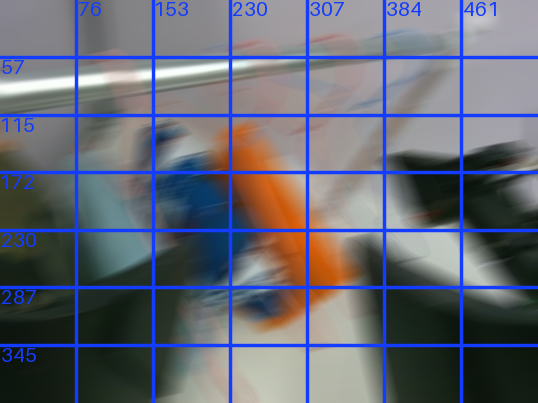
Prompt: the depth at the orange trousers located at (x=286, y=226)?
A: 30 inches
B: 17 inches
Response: B

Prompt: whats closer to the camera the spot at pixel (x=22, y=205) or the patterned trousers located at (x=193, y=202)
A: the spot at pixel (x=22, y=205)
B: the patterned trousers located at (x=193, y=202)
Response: A

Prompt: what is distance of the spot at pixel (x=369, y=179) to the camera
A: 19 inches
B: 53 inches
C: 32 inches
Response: C

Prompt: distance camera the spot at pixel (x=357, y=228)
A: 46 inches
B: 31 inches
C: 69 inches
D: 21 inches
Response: B

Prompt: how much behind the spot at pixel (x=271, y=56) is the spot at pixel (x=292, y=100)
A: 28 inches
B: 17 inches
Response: B

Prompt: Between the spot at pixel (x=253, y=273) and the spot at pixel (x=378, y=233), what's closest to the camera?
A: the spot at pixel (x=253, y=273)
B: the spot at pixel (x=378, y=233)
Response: A

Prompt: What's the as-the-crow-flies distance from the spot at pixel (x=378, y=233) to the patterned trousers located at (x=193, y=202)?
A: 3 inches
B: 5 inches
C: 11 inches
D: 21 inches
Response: D

